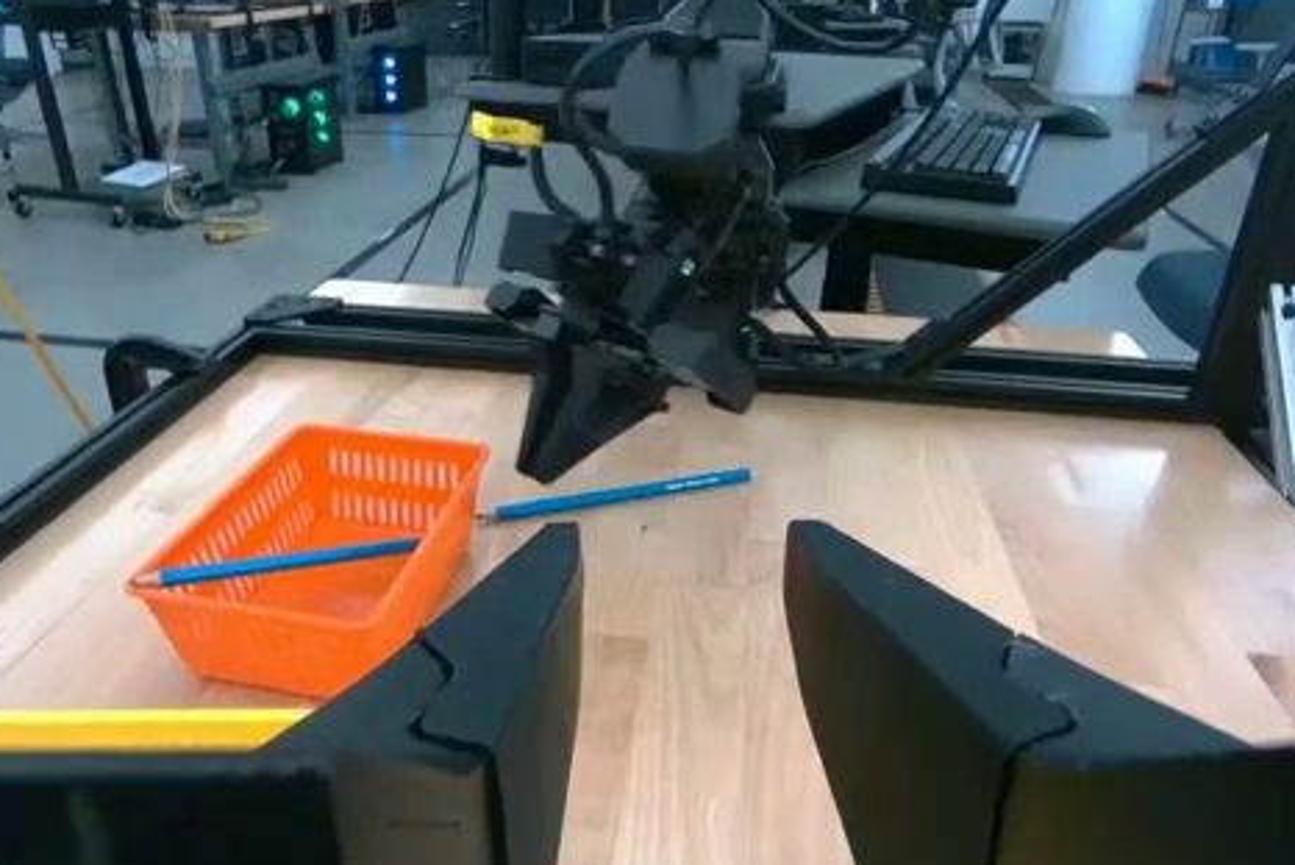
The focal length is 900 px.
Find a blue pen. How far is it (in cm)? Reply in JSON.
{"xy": [704, 482], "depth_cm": 55.1}
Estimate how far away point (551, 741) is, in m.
0.08
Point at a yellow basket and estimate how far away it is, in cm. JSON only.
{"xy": [87, 727], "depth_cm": 30.8}
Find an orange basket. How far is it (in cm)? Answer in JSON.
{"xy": [290, 629], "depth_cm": 36.3}
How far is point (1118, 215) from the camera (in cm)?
58.3
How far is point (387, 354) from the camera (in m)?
0.71
